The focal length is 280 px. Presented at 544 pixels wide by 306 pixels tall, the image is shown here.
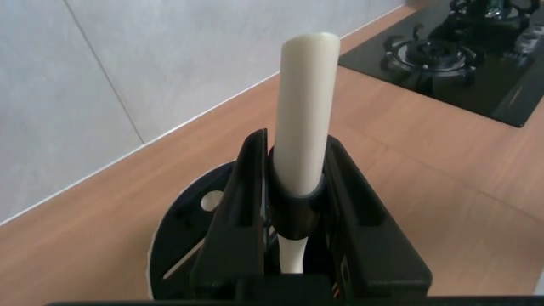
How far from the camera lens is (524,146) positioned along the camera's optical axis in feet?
1.543

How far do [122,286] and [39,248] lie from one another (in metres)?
0.159

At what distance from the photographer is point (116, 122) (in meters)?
0.522

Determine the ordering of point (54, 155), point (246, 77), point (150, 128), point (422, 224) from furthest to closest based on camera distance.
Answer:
point (246, 77) > point (150, 128) > point (54, 155) > point (422, 224)

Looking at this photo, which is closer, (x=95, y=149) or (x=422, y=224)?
(x=422, y=224)

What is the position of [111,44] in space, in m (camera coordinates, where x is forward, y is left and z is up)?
(0.452, 0.260, 0.180)

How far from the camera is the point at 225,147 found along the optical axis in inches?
21.46

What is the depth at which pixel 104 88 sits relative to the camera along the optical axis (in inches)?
18.77

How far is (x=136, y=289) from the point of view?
0.352 m

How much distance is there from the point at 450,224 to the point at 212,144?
418 mm

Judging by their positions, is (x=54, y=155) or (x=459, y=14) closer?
(x=54, y=155)

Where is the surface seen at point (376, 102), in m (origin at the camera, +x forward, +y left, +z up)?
(0.580, -0.223, 0.110)

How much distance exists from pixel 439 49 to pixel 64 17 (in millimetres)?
773

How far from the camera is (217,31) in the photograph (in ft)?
1.887

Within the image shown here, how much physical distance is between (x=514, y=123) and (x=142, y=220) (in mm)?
658

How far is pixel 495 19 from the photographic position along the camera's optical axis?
0.708m

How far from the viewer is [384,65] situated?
2.178 ft

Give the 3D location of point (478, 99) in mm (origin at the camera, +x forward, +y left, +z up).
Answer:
(544, -413, 110)

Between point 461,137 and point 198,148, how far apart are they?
19.26 inches

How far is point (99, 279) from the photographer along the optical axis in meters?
0.365

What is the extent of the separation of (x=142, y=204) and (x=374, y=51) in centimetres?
65.3

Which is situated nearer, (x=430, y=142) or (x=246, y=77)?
(x=430, y=142)

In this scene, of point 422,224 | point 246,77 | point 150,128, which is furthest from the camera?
point 246,77
